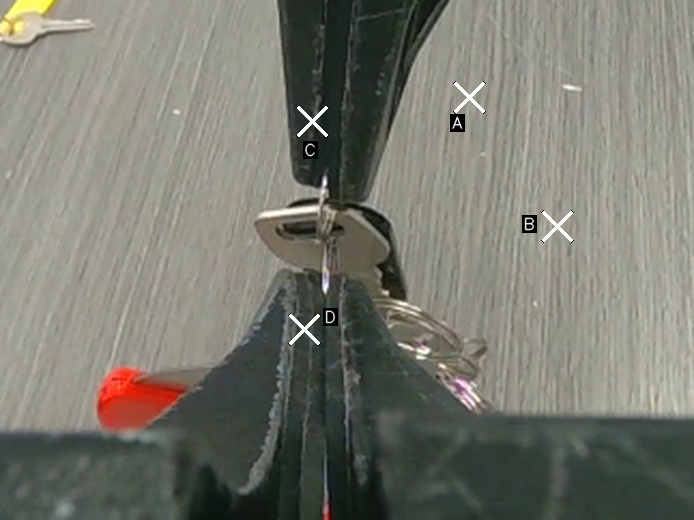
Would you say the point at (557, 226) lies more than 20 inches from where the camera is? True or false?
false
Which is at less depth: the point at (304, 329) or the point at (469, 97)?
point at (304, 329)
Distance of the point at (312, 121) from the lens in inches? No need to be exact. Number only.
5
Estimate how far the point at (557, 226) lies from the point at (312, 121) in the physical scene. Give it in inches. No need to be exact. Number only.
9
